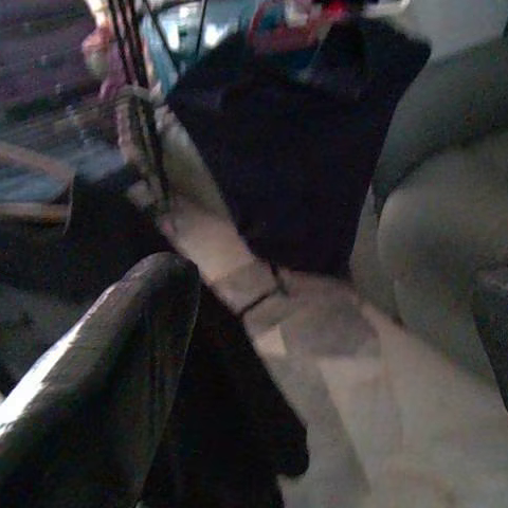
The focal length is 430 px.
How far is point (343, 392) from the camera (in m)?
0.877
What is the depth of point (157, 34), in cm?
106.3
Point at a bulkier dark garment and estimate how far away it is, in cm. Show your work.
Position in the image: (246, 95)
Endpoints: (178, 83), (375, 161)
Apparent size = √((375 - 178)² + (161 - 83)²) = 212 px
True size ≈ 27.3 cm
Depth = focal length × true size / apparent size = 430 × 27.3 / 212 = 55.4 cm
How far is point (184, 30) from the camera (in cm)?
102.1
